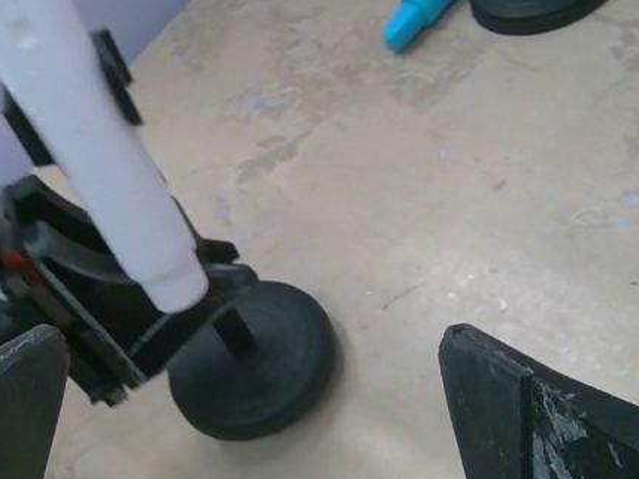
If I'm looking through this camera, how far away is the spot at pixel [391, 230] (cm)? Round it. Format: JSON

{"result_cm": 45}

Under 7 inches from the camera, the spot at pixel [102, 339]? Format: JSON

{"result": false}

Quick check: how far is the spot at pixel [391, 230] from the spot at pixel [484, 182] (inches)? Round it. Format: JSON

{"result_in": 3}

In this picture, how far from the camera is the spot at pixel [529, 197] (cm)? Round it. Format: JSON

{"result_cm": 42}

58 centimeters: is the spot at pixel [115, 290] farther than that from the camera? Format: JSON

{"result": false}

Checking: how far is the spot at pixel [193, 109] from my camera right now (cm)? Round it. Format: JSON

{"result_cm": 62}

